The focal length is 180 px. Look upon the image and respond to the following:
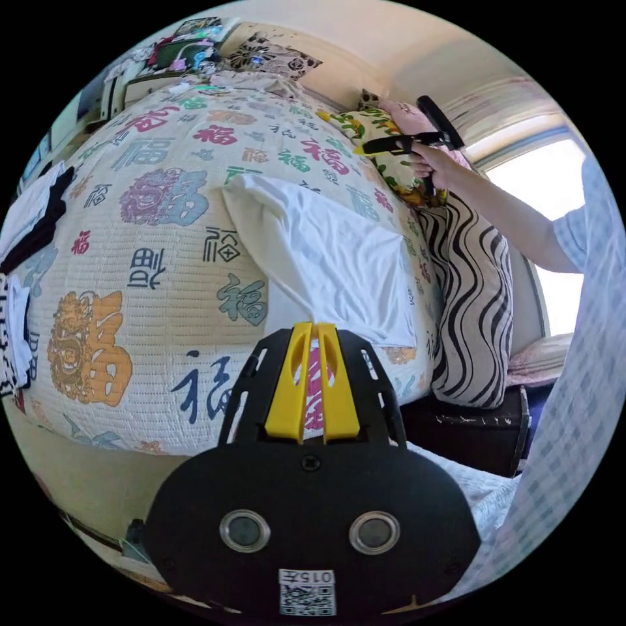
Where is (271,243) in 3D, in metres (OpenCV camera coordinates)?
(-0.090, -0.157, 0.352)

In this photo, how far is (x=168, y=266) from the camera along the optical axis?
243 mm

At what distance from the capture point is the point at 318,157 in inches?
21.29

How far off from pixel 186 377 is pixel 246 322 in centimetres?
13.6

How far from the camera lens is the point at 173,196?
0.839 ft

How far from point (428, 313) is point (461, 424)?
0.49 metres

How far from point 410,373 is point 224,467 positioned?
2.009 feet

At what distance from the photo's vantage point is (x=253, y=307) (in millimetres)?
313

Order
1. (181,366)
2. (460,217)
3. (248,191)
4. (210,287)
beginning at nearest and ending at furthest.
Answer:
(181,366) < (210,287) < (248,191) < (460,217)

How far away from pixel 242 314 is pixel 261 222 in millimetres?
206

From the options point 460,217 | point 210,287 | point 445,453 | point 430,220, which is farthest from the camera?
point 430,220

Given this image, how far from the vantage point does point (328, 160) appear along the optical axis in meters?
0.57

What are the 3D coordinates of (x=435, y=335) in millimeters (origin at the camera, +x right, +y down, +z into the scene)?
(550, 70, 728)

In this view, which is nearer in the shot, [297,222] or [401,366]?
[297,222]

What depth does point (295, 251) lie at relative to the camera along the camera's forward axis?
0.38 m

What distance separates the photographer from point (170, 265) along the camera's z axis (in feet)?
0.81

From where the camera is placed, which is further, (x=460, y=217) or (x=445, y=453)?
(x=460, y=217)

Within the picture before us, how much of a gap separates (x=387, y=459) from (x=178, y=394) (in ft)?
0.98

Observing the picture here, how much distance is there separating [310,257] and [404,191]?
946 mm

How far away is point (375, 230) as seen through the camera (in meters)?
0.58

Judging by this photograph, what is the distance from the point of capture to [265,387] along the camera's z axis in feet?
0.25

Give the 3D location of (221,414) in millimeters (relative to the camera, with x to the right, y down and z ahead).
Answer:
(-149, 149, 245)

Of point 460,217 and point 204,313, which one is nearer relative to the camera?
point 204,313
